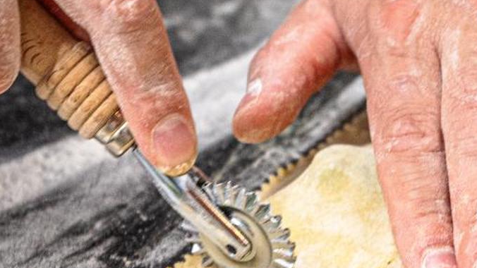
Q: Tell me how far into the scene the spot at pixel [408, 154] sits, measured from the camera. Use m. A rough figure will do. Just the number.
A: 0.56
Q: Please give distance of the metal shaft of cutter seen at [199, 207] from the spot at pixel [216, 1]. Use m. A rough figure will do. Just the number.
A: 0.18
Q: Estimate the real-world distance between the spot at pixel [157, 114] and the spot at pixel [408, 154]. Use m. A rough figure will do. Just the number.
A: 0.08
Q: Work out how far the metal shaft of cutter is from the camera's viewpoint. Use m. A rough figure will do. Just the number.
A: 0.53
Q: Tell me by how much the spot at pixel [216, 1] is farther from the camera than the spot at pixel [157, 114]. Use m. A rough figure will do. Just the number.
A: 0.18
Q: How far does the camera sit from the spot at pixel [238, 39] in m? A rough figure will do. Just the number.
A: 0.67
